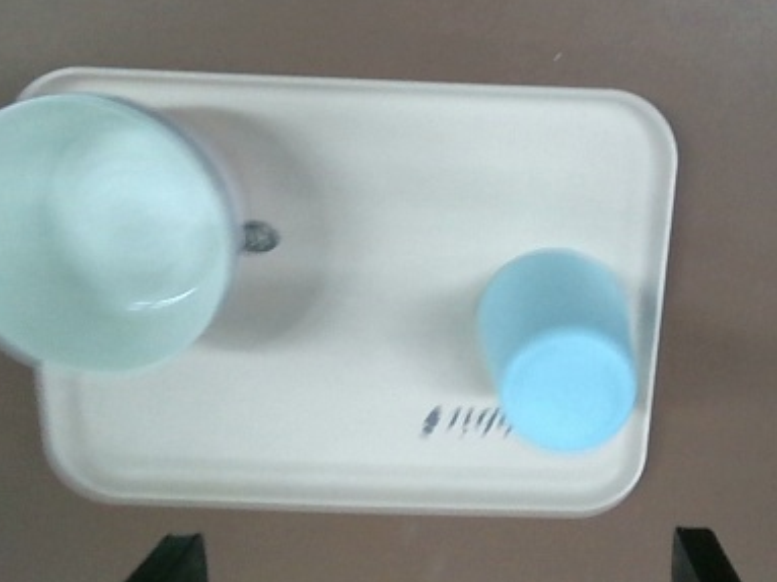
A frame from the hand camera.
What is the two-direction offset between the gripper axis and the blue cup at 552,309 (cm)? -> Right 3.5 cm; up 2.2 cm.
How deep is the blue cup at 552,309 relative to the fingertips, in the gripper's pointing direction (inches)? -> 6.7 in.
